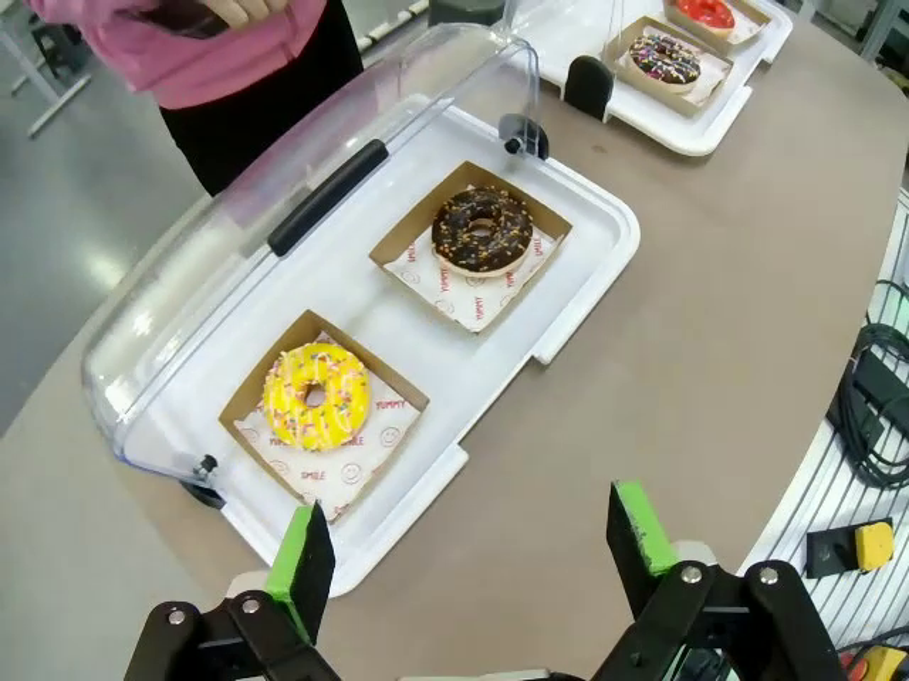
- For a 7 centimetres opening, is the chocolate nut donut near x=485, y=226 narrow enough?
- nope
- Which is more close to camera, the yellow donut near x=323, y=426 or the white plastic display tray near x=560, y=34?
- The yellow donut is the nearer one.
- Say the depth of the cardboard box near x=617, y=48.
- Close to 54.1 centimetres.
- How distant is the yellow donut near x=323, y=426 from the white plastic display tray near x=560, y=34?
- Roughly 57.2 centimetres.
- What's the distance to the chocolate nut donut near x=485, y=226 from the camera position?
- I'd say 47.3 centimetres.
